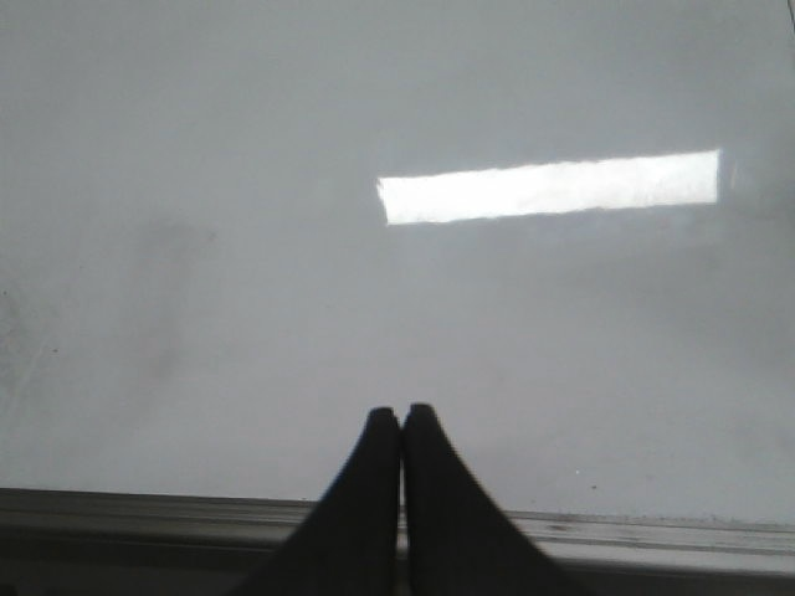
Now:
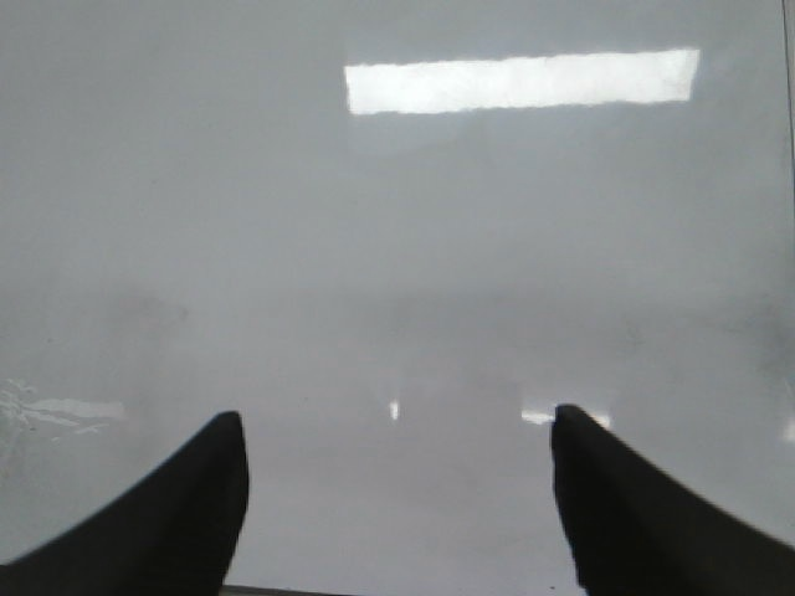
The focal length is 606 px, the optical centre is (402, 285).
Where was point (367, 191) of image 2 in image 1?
[387, 116]
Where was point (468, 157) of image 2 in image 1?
[483, 80]
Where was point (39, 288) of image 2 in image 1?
[76, 220]
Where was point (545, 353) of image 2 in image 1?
[570, 246]
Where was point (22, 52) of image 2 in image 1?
[81, 30]
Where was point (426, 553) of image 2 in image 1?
hidden
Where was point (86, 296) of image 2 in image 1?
[119, 224]
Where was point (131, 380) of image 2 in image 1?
[156, 298]
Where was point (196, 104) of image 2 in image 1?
[232, 58]
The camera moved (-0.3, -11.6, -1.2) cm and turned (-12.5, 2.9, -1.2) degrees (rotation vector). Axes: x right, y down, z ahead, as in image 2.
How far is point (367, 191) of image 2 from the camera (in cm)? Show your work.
In image 1: (387, 116)
Lens distortion: small
Without the rotation = (387, 116) rotated by (12.5, -2.9, 1.2) degrees = (359, -40)
Shift in y = -40 − 191 = -231 px
Pixels from centre = -40 − 285 = -325 px
Depth = (focal length × move down − pixels from centre × move ahead) / shift = (606 × (-11.6) − (-325) × (-1.2)) / (-231) = (-7029.6 − 390) / (-231) = -7419.6 / (-231) = 32.1 cm
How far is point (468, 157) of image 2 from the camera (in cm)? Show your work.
In image 1: (483, 80)
Lens distortion: small
Without the rotation = (483, 80) rotated by (12.5, -2.9, 1.2) degrees = (465, -78)
Shift in y = -78 − 157 = -235 px
Pixels from centre = -78 − 285 = -363 px
Depth = (focal length × move down − pixels from centre × move ahead) / shift = (606 × (-11.6) − (-363) × (-1.2)) / (-235) = (-7029.6 − 435.6) / (-235) = -7465.2 / (-235) = 31.8 cm
